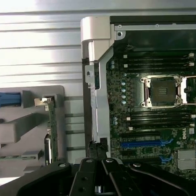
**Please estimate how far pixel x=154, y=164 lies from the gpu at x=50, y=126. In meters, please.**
About 0.254 meters apart.

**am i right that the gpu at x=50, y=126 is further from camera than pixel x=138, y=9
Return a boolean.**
False

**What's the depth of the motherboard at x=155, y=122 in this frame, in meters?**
About 0.371 meters.

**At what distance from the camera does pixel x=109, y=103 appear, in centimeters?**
36.2 centimeters from the camera.

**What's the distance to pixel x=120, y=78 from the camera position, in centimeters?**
It's roughly 36.3 centimeters from the lens.

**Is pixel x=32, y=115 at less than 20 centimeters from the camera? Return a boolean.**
False

